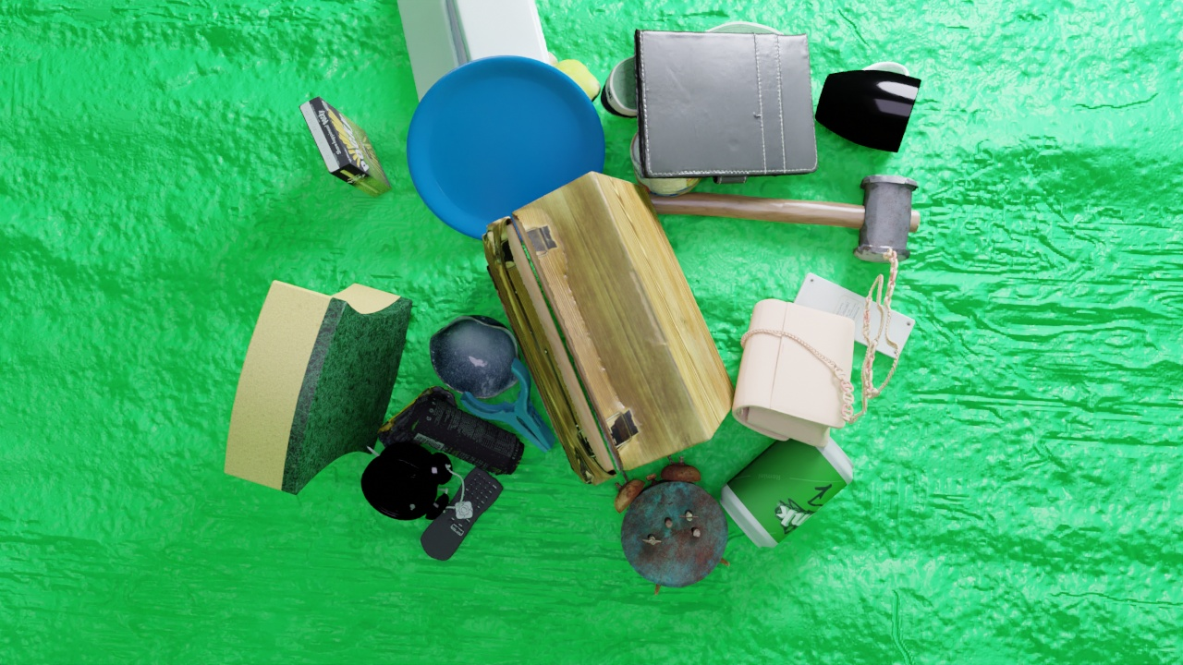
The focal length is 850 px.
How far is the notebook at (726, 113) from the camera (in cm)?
94.3
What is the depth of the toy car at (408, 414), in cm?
101.9
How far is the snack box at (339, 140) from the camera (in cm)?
97.1
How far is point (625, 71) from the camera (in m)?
0.948
